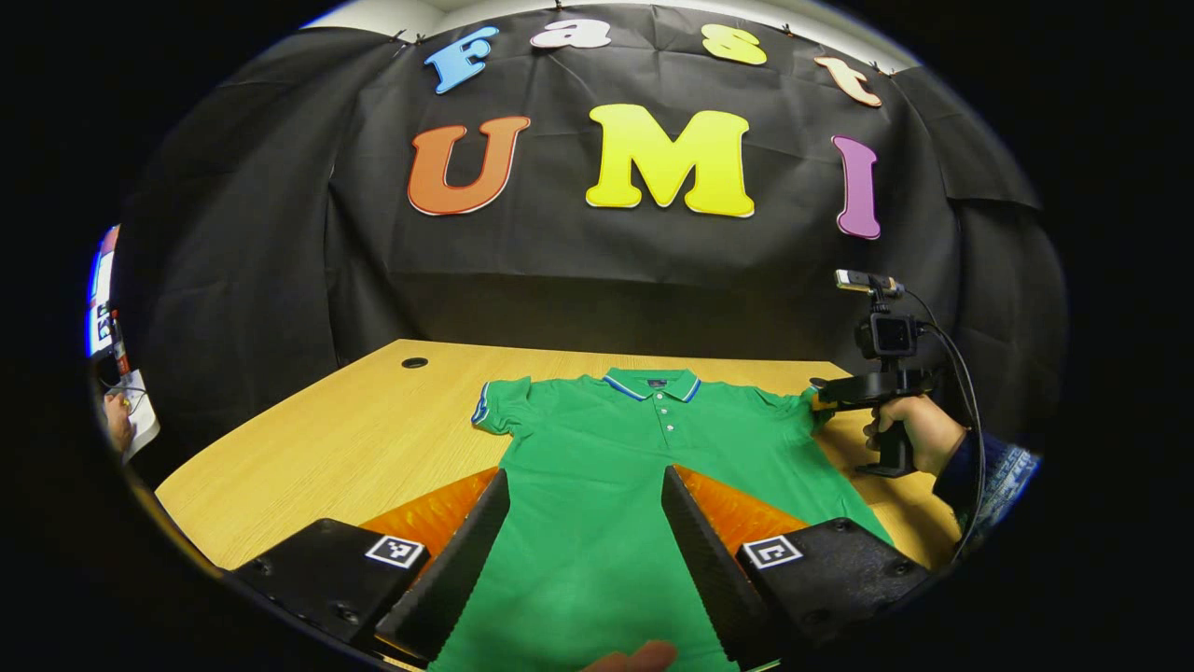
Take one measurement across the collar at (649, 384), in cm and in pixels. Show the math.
Actual span ≈ 14.9 cm
Edge pixels: (610, 384), (699, 386)
Span in the image = √((699 - 610)² + (386 - 384)²) = 89 px
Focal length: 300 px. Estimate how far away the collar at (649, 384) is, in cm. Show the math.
Depth = focal length · actual span / span in the image = 300 · 14.9 / 89 = 50.2 cm
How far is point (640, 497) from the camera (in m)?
0.24
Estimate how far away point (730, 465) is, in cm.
28.1
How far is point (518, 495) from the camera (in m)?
0.25
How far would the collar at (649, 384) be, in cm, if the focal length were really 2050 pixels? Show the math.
Depth = focal length · actual span / span in the image = 2050 · 14.9 / 89 = 343.2 cm
